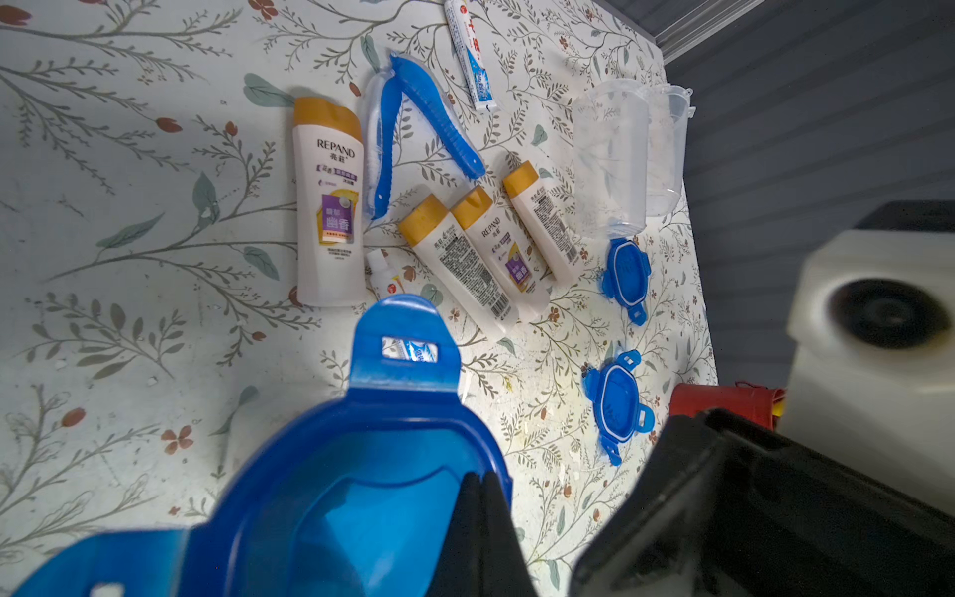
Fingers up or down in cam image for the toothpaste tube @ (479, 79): up
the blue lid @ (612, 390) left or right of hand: right
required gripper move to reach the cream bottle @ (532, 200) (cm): right: 5.3, up: 2.4 and forward: 25.5
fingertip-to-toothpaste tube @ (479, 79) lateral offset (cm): right: 0.3
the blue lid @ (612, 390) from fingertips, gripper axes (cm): right: 16.0, down: 17.9 and forward: 24.1
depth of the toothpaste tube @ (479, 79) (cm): 30.3
